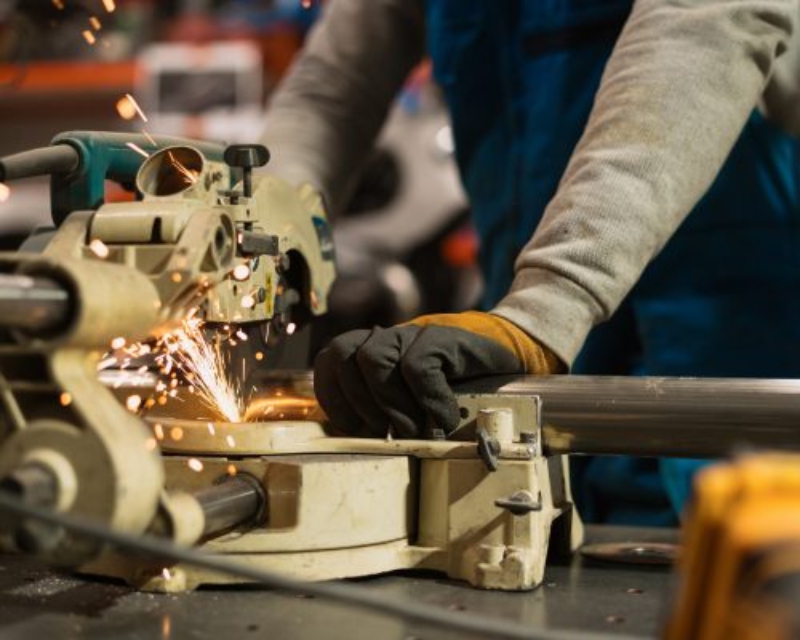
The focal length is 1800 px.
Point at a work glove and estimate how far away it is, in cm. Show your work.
Location: (416, 372)
Opposite edges: (317, 397), (548, 349)
Size in the image = sqrt((548 - 317)^2 + (397 - 349)^2) = 236 px
Actual size ≈ 16.5 cm
Distance = focal length * actual size / size in the image = 1800 * 16.5 / 236 = 125.8 cm
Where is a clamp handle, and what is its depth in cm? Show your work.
Location: (247, 162)
Opposite edges: (245, 144), (248, 197)
Size in the image = sqrt((248 - 245)^2 + (197 - 144)^2) = 53 px
Actual size ≈ 3.8 cm
Distance = focal length * actual size / size in the image = 1800 * 3.8 / 53 = 129.1 cm
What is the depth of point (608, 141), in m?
1.37
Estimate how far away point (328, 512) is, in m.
1.21
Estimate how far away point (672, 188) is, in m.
1.36
